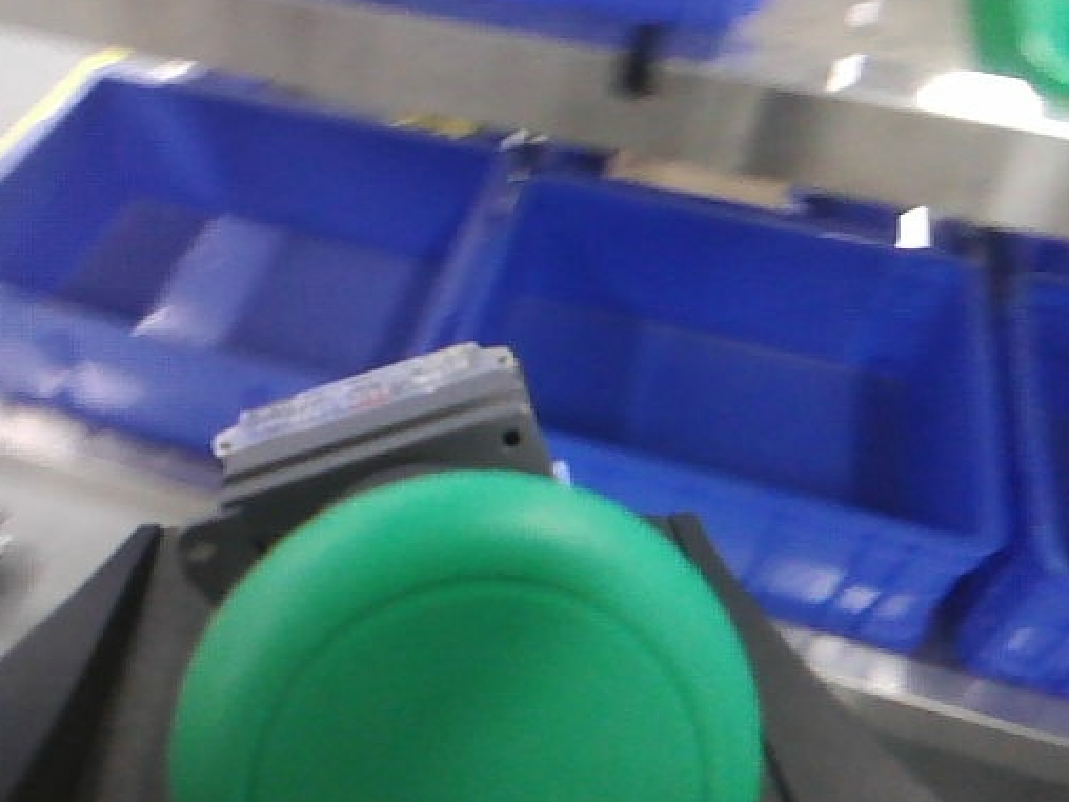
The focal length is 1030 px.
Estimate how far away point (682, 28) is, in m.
0.54
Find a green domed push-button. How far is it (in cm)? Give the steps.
Position in the image: (474, 676)
Edge pixels: (188, 674), (748, 674)
Span in pixels = 748 - 188 = 560 px
Actual span ≈ 4.4 cm
Distance from the camera = focal length × actual span / span in pixels = 1030 × 4.4 / 560 = 8.1 cm
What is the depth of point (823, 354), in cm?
102.9
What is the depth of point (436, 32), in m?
0.53
